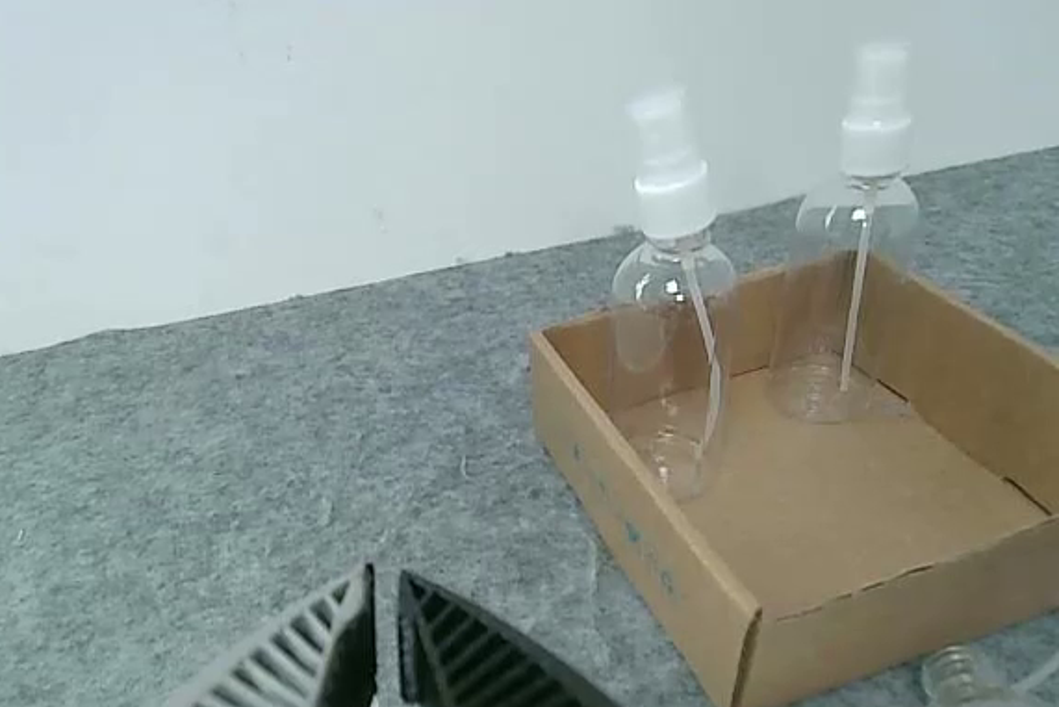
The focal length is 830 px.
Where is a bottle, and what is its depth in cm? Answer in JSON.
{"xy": [859, 219], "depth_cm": 31.0}
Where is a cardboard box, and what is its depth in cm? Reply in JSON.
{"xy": [850, 548], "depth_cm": 29.8}
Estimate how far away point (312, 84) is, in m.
0.414
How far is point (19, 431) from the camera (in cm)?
40.2
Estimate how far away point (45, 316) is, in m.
0.453
